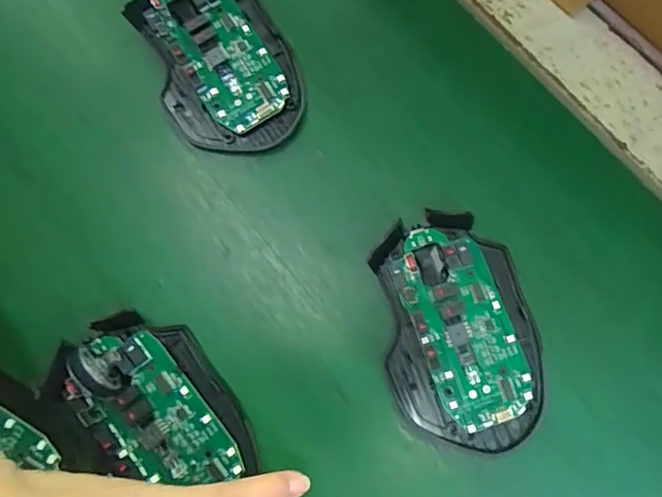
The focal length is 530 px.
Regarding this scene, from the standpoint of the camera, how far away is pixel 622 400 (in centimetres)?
25.7

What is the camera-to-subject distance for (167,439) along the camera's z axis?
25.7cm

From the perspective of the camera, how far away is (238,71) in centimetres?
29.0

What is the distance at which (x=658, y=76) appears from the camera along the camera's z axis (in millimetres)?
278

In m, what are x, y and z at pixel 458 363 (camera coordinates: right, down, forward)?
(0.061, 0.054, 0.251)

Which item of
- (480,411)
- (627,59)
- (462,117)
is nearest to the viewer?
(480,411)

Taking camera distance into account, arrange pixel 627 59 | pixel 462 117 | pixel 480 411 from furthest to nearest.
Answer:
pixel 462 117 → pixel 627 59 → pixel 480 411

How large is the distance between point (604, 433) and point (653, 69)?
19.6 cm

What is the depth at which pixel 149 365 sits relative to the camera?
263 mm

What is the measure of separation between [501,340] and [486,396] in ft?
0.089

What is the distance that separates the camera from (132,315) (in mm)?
270

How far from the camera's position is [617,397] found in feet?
0.846

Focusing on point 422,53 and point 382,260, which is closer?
point 382,260

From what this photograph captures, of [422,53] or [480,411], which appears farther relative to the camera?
[422,53]

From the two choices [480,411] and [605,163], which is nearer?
[480,411]

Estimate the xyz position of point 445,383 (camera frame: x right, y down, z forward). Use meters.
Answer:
(0.055, 0.064, 0.250)

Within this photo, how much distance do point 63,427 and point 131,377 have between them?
44 millimetres

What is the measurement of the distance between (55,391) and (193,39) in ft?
0.628

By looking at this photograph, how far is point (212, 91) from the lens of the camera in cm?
28.7

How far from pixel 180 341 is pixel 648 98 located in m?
0.277

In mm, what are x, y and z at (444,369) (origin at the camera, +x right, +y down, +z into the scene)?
(54, 57, 250)

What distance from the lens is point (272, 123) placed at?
0.287 metres

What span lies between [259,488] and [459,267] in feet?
0.433
